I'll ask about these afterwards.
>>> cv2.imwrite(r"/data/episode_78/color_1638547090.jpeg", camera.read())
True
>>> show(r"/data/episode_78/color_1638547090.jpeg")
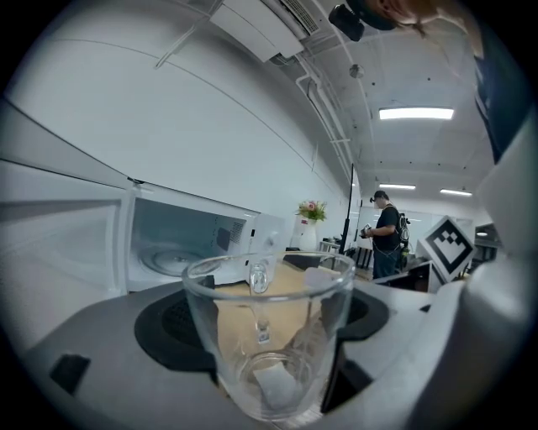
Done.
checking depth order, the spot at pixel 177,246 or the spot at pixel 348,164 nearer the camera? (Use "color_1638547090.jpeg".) The spot at pixel 177,246
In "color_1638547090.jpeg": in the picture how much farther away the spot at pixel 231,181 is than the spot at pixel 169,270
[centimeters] Approx. 92.0 cm
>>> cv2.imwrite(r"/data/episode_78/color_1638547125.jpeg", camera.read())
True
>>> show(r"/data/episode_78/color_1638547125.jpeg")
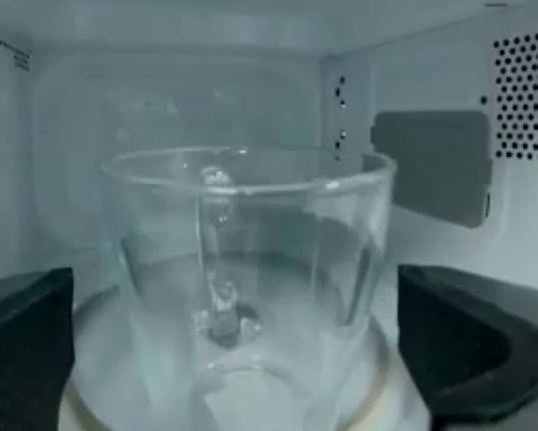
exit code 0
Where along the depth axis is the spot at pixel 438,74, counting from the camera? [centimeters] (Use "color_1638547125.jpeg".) Approx. 18.1 cm
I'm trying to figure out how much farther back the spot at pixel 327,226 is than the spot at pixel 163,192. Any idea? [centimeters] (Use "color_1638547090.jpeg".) Approx. 298.6 cm
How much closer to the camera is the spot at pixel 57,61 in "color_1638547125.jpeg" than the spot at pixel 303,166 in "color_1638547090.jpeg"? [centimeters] 190.0 cm
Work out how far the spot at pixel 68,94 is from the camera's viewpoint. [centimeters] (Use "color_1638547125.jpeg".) Approx. 22.3 cm
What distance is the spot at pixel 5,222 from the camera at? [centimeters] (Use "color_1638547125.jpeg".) Approx. 20.2 cm
